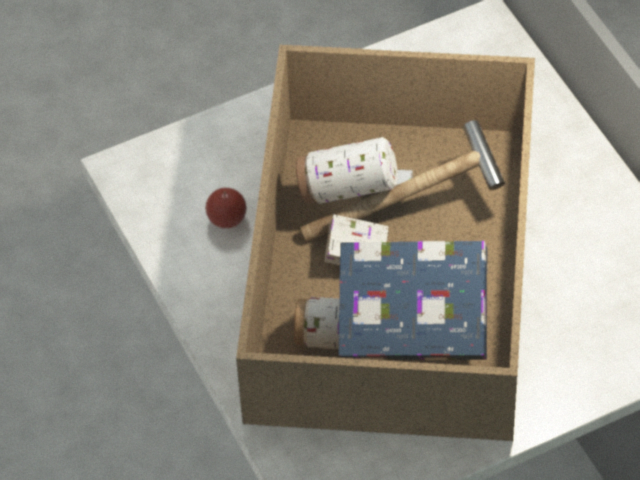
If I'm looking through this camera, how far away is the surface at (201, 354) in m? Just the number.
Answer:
3.74
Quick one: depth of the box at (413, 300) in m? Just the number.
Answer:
3.62
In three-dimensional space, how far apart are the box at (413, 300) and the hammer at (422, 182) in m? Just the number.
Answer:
0.28
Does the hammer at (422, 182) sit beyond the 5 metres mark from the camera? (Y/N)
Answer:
N
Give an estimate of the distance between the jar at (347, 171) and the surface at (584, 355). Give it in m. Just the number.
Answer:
0.45
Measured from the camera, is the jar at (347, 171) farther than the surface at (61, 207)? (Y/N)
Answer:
N
